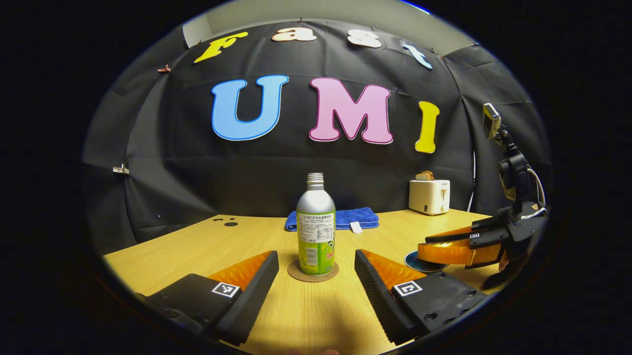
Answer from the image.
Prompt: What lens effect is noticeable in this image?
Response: Fisheye distortion with black corners

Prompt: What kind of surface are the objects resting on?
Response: A light wooden tabletop

Prompt: How far into the scene is the spot @ (423, 265), counting from the camera (millimeters)?
Response: 197

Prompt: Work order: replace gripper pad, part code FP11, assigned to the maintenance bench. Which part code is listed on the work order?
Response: FP11

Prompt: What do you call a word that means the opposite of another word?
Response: An antonym

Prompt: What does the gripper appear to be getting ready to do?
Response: It seems to be about to grasp the object standing between its fingers.

